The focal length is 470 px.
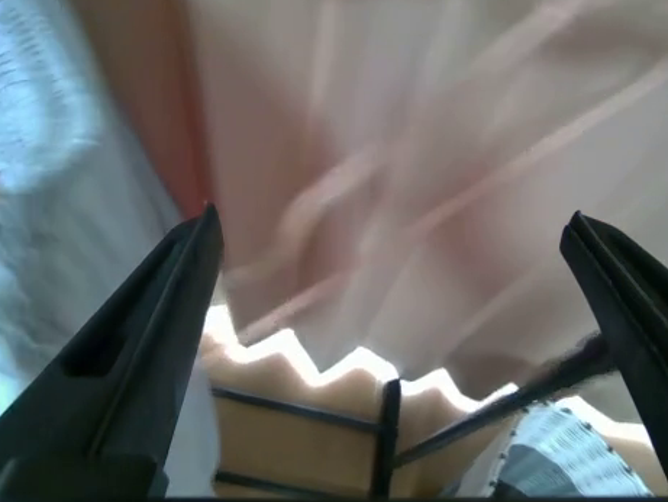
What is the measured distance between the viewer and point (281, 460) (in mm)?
987

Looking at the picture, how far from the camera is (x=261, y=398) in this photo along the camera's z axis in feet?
3.377

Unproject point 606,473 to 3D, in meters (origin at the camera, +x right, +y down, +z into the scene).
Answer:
(0.450, 0.368, 0.746)

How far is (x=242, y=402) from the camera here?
40.10 inches

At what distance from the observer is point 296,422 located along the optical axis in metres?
1.020

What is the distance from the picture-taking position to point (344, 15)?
0.423 m

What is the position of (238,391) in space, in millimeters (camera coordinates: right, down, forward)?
(-205, 302, 1026)

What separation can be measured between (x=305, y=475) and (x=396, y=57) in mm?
850

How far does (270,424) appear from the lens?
39.77 inches

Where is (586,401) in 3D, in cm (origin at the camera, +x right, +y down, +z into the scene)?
(42.4, 25.2, 76.2)

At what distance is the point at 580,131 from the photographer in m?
0.526

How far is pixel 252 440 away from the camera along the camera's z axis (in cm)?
99.3

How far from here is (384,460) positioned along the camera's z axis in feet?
3.320
